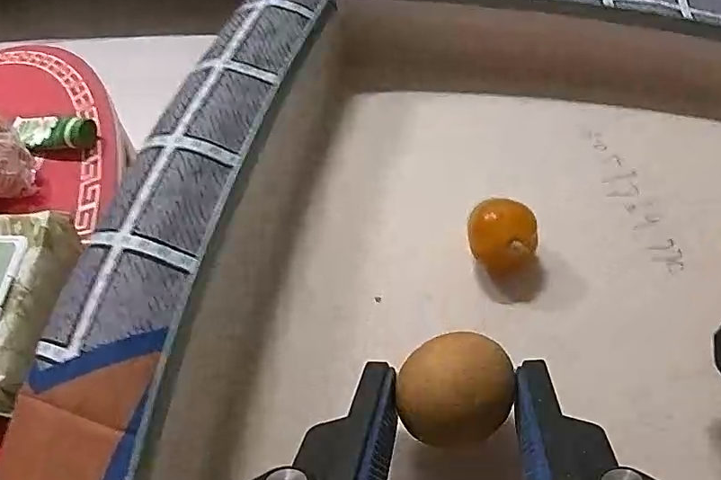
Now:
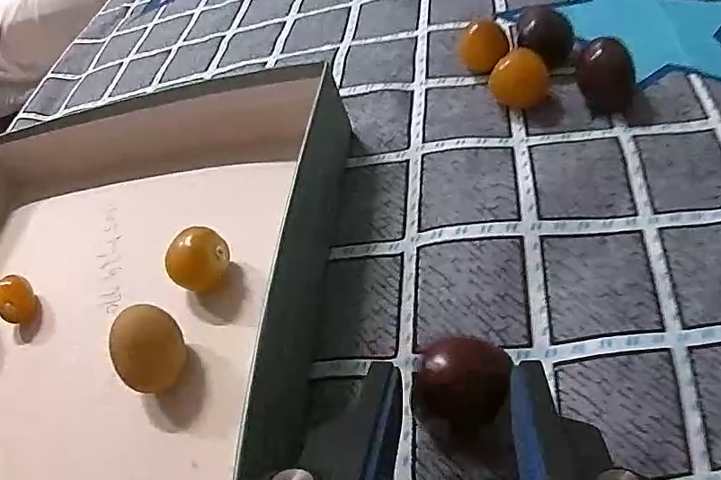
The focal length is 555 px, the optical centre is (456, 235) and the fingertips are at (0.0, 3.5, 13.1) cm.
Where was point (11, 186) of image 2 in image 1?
[342, 60]
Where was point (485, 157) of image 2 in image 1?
out of view
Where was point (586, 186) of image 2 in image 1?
out of view
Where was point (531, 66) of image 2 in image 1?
out of view
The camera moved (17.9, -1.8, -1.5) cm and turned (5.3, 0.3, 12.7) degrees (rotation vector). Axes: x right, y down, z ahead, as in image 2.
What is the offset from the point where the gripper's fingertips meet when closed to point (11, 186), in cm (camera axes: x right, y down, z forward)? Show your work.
Match in image 1: (342, 60)
Lens distortion: too large to triangulate
Estimated depth ≈ 22.5 cm
Right of the camera ≈ -23.8 cm
Down from the camera ≈ -2.6 cm
From the fingertips = (right, down, depth) - fingertips = (-23.8, -2.6, 22.5) - (0.0, 3.5, 13.1) = (-23.8, -6.1, 9.4) cm
Would closing now pinch that exact spot? no
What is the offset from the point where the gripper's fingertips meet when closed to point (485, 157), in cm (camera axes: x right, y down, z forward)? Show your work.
Match in image 1: out of view, so can't triangulate
Estimated depth ≈ 19.8 cm
Right of the camera = (x - centre x) * depth / focal length = (485 - 456) * 19.8 / 555 = 1.0 cm
Down from the camera = (y - centre y) * depth / focal length = (157 - 235) * 19.8 / 555 = -2.8 cm
From the fingertips = (right, down, depth) - fingertips = (1.0, -2.8, 19.8) - (0.0, 3.5, 13.1) = (1.0, -6.3, 6.7) cm
Would closing now pinch that exact spot? no
